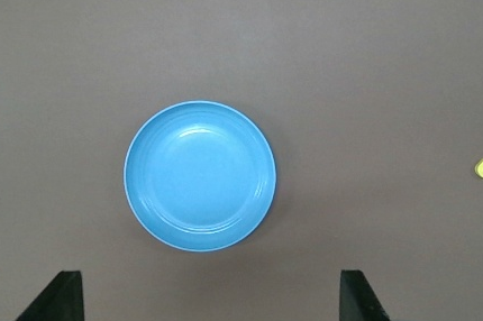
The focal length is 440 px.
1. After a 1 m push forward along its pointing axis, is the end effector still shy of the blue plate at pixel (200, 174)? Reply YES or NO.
NO
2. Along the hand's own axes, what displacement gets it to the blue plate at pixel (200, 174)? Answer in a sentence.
In the end effector's own frame, reaching the blue plate at pixel (200, 174) takes a move of 44 mm to the left, 54 mm down and 415 mm forward.
